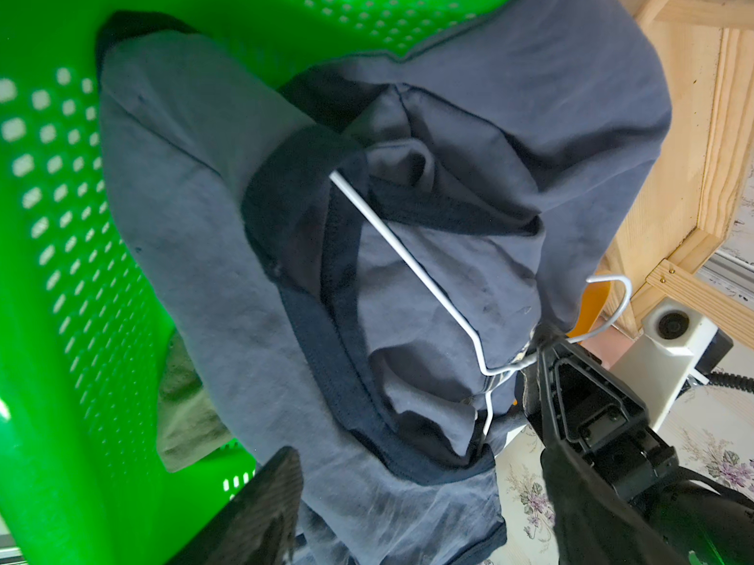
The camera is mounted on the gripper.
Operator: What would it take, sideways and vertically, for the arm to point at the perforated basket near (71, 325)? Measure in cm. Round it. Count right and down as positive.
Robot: [-11, -3]
